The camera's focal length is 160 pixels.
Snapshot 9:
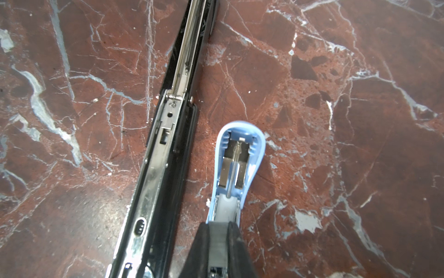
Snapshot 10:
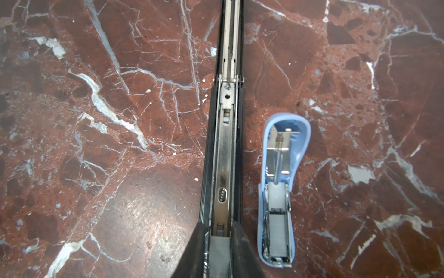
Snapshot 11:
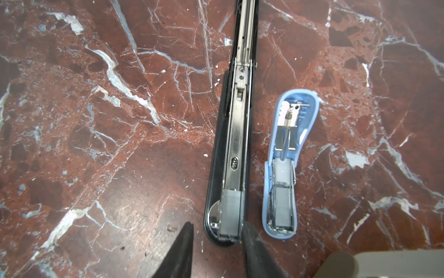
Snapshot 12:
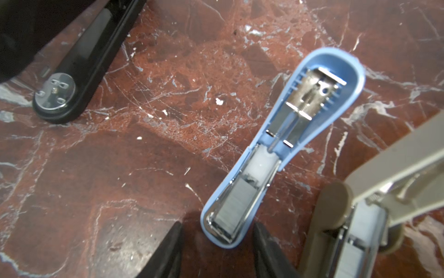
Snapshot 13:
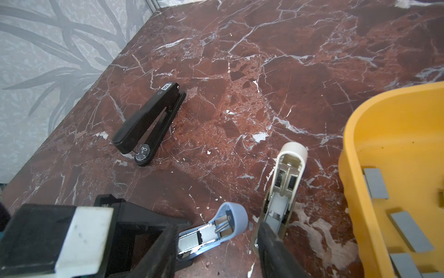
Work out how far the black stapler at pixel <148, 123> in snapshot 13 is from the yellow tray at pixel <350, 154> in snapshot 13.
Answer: Around 25.6 centimeters.
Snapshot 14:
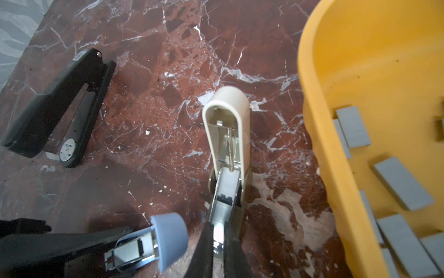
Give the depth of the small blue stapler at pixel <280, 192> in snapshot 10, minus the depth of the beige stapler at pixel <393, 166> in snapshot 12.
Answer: 5.3 centimeters.
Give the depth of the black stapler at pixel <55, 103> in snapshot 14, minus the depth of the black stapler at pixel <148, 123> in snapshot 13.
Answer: -7.5 centimeters.
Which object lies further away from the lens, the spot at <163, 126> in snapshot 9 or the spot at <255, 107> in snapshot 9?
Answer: The spot at <255, 107> in snapshot 9.
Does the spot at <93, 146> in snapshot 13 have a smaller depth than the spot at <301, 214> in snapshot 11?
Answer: No.
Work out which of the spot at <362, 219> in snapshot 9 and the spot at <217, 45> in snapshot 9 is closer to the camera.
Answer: The spot at <362, 219> in snapshot 9.
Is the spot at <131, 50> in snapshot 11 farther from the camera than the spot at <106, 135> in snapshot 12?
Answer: Yes.
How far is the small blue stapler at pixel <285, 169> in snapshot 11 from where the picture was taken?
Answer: Around 13.1 centimeters.
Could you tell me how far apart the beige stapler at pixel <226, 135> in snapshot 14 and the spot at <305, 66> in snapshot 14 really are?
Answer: Around 4.9 centimeters.
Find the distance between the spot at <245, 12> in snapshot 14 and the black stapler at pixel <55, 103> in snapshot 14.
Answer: Around 24.1 centimeters.
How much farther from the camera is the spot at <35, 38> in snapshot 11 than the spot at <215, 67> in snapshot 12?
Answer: 5.2 centimeters.
